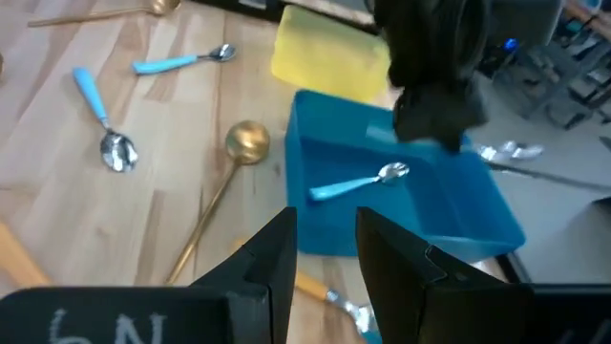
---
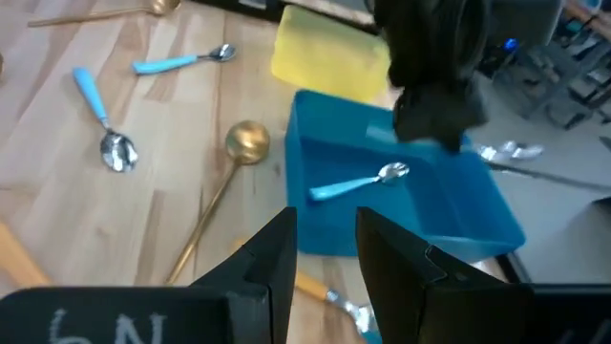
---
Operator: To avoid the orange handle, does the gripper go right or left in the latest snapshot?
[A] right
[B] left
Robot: A
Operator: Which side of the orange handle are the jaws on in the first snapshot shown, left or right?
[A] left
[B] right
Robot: B
